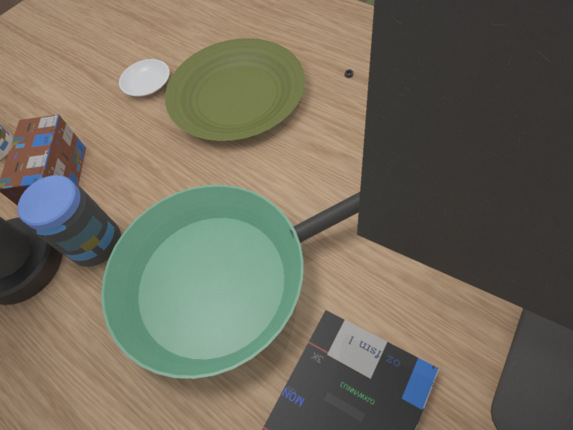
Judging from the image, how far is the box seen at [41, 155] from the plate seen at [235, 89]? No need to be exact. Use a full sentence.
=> Going straight from the box seen at [41, 155] to the plate seen at [235, 89] covers 305mm.
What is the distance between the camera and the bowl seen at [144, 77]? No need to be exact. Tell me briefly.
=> The depth of the bowl seen at [144, 77] is 733mm.
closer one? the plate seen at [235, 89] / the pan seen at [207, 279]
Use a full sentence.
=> Of the plate seen at [235, 89] and the pan seen at [207, 279], the one in front from the camera's view is the pan.
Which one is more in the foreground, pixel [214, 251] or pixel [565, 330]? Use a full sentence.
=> Between pixel [214, 251] and pixel [565, 330], the one that comes first in depth is pixel [565, 330].
